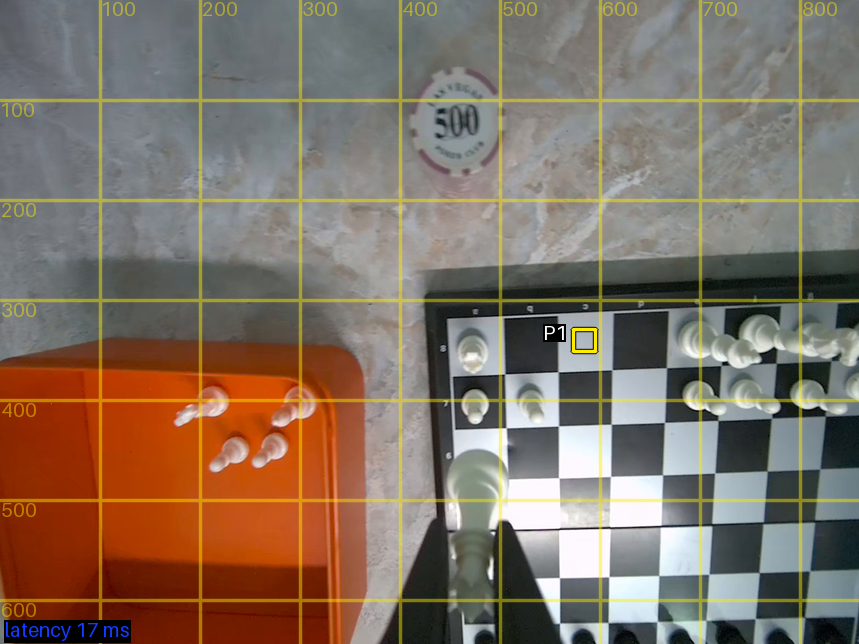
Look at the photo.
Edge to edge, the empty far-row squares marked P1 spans 3 centimeters.
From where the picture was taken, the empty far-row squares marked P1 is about 22 centimeters away.
